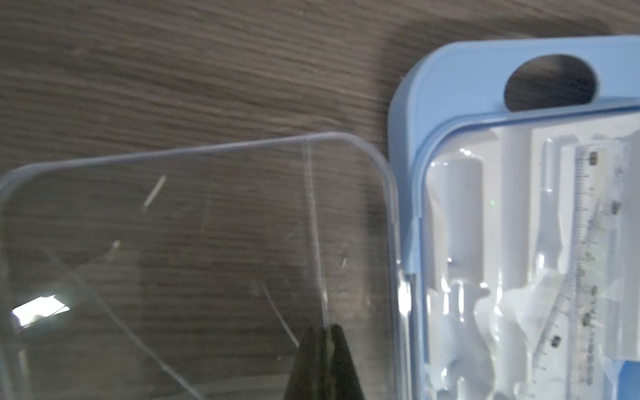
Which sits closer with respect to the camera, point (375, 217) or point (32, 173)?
point (32, 173)

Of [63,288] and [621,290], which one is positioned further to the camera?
[621,290]

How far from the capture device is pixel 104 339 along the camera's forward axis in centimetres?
8.5

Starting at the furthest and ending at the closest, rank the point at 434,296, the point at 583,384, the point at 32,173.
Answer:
the point at 583,384 > the point at 434,296 > the point at 32,173

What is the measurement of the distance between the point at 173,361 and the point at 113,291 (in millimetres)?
25

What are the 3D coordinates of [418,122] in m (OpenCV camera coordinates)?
(0.027, -0.020, 0.085)

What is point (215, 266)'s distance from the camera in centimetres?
8.9

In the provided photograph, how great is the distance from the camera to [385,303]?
0.108 meters

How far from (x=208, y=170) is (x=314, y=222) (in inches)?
1.34

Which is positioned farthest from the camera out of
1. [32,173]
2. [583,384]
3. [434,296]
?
[583,384]

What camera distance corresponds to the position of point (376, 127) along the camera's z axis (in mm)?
95

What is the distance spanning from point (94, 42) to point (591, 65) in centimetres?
14.2

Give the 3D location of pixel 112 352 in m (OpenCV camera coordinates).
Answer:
(-0.056, 0.038, 0.086)

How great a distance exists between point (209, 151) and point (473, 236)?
7.9 cm

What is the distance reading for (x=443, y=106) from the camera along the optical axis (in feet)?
0.282

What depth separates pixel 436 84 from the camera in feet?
0.277

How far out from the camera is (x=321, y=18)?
0.272 feet

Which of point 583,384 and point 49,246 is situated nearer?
point 49,246

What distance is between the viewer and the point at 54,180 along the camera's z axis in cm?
7.3

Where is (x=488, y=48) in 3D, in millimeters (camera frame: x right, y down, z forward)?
(48, -41, 86)

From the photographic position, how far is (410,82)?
8.5 cm

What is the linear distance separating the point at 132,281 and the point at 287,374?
5.4 cm

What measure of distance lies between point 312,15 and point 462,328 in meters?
0.098
